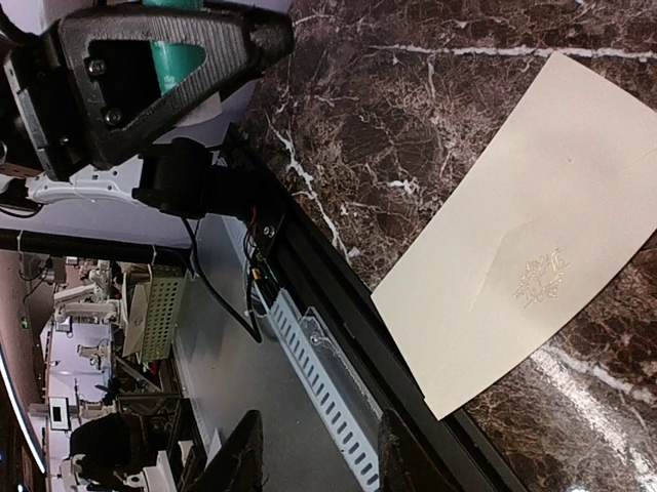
Measure how much further back pixel (x=255, y=264) is relative to pixel (x=407, y=338).
Options: 29.0 cm | 20.1 cm | 41.9 cm | 14.0 cm

20.1 cm

Using depth, how far is pixel (x=609, y=369) from pixel (x=407, y=338)?
Options: 7.0 cm | 13.6 cm

13.6 cm

What's the distance between pixel (x=473, y=66) and pixel (x=102, y=288)?
Options: 33.5 cm | 63.7 cm | 121.4 cm | 231.1 cm

121.4 cm

From the camera's point of view, which is nearer: pixel (x=35, y=79) or pixel (x=609, y=369)?
Options: pixel (x=35, y=79) | pixel (x=609, y=369)

pixel (x=35, y=79)

